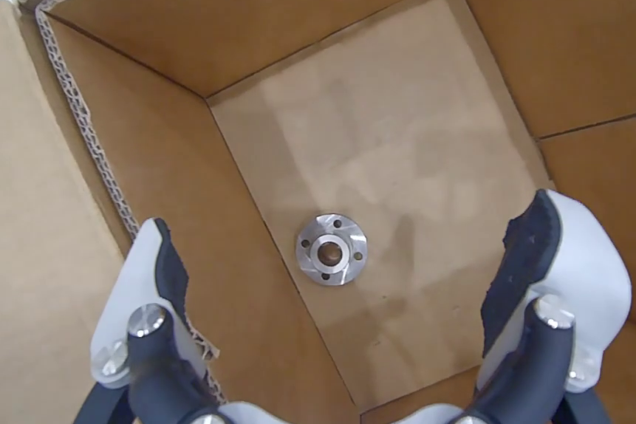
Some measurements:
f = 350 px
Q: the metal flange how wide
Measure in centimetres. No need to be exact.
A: 6cm
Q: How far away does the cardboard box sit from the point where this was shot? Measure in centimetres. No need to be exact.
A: 16cm
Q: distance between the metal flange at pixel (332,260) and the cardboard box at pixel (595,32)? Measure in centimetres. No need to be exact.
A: 22cm
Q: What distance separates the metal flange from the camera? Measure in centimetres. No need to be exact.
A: 28cm
